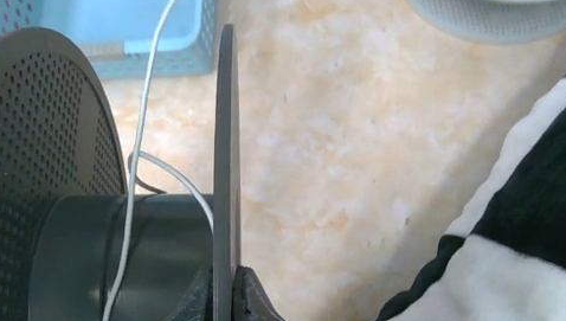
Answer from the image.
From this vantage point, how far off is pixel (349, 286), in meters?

The depth is 0.43 m.

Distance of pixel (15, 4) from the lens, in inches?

Depth: 20 in.

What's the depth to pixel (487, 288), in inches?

Maybe 11 in.

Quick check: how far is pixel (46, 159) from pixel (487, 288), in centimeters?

It comes to 23 cm.

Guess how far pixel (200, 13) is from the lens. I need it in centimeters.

Looks like 43 cm.

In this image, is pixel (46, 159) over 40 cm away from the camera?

No.

